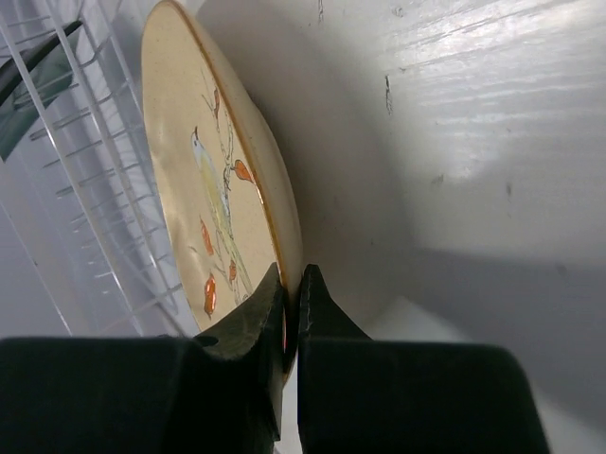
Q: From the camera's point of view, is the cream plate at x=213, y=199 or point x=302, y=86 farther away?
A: the cream plate at x=213, y=199
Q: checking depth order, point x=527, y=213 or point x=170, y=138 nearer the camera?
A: point x=527, y=213
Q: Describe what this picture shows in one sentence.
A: A black gripper holds a cream plate with a painted design by its edge, next to a white wire rack and above a pale surface.
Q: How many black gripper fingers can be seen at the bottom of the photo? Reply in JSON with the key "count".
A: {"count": 2}
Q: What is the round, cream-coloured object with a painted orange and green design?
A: A plate
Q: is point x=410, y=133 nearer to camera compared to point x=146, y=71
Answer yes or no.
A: yes
